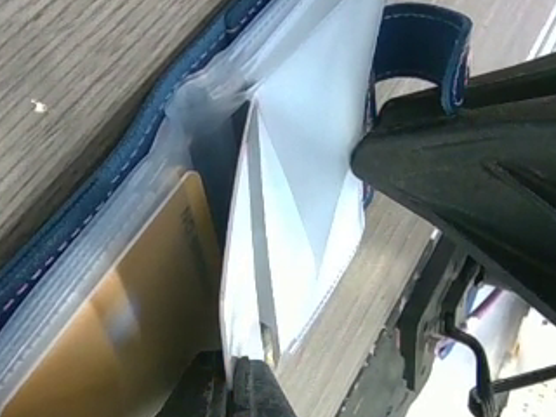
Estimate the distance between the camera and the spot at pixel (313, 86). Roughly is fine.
17 cm
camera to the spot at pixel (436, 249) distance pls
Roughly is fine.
37 cm
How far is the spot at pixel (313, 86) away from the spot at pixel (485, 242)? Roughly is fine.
7 cm
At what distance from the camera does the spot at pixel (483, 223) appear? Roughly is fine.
20 cm
